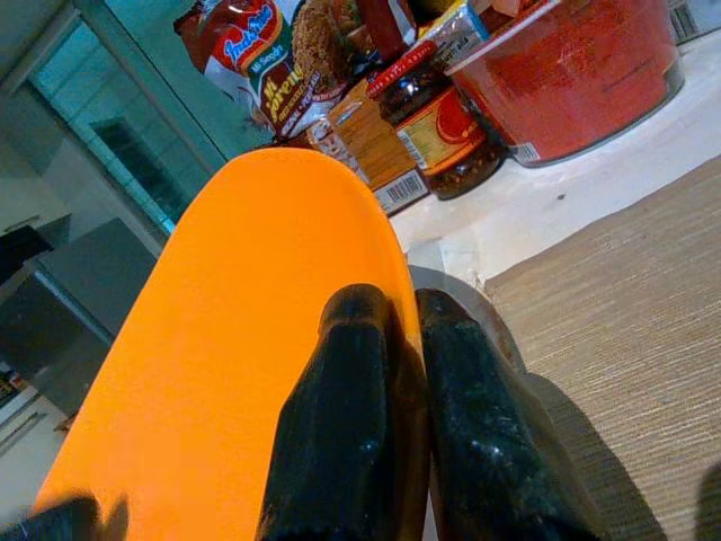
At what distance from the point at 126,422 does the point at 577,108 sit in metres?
0.296

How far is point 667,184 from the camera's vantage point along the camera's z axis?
0.609 ft

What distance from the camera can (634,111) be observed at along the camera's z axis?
0.256m

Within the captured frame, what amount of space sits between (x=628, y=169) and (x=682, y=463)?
0.168 metres

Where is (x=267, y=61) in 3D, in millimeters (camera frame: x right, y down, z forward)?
(-83, -182, 401)

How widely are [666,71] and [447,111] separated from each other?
13.6cm

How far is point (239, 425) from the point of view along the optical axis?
148 mm

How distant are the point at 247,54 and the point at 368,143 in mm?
135

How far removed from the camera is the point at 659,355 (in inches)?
4.70

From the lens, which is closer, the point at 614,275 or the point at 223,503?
the point at 223,503

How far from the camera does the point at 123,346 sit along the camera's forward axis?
243 millimetres

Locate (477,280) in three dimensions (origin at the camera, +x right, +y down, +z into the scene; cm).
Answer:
(5.8, 0.8, 22.0)

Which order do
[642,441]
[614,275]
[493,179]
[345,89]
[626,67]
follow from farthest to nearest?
1. [345,89]
2. [493,179]
3. [626,67]
4. [614,275]
5. [642,441]

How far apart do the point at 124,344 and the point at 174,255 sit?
58 mm

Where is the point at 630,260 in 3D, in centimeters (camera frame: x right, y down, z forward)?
(9.7, -0.1, 15.9)

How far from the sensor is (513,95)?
10.77 inches

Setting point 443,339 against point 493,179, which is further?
point 493,179

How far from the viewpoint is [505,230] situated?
0.826 feet

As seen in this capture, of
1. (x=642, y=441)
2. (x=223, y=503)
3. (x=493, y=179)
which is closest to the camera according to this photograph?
(x=642, y=441)

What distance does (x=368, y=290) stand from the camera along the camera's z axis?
3.55 inches

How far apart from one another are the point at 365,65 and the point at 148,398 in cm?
31.8

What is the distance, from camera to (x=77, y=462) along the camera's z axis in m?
0.219

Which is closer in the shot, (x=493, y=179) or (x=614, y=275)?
(x=614, y=275)
